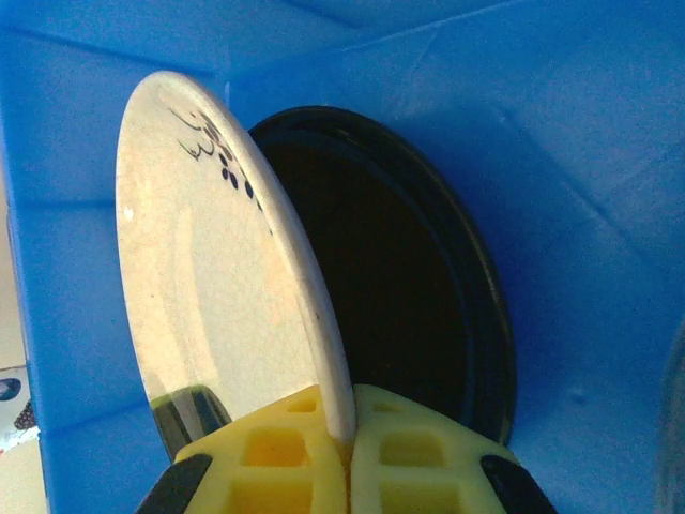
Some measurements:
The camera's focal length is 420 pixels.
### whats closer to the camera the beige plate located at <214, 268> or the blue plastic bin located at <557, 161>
blue plastic bin

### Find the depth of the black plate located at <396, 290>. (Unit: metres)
0.131

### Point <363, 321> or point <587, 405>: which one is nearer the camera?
point <587, 405>

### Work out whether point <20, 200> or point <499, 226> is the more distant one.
point <20, 200>

